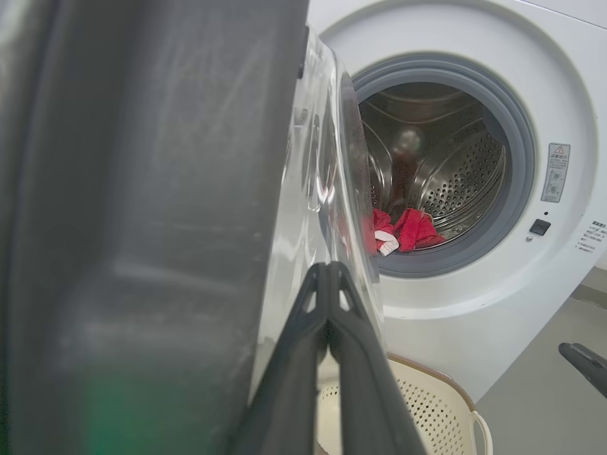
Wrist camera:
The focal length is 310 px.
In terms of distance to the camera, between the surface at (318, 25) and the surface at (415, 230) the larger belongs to the surface at (415, 230).
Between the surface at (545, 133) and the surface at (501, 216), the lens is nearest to the surface at (545, 133).
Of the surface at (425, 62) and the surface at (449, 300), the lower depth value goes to the surface at (425, 62).
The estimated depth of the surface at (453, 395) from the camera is 0.531 m.
